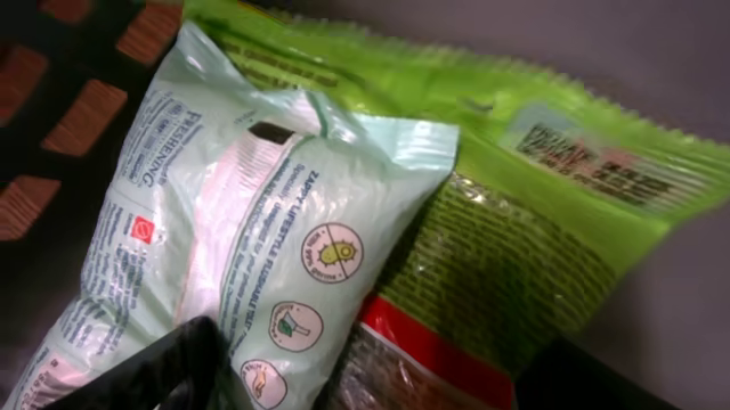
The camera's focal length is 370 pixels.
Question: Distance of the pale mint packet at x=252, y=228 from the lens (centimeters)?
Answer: 8.5 centimeters

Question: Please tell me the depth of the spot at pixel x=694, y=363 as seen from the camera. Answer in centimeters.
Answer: 9.5 centimeters

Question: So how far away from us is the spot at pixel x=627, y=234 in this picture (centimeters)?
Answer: 9.4 centimeters

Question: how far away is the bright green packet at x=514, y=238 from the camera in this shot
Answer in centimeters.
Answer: 9.0 centimeters

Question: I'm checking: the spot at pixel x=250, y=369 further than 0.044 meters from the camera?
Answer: Yes

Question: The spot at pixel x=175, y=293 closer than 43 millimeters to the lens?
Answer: No

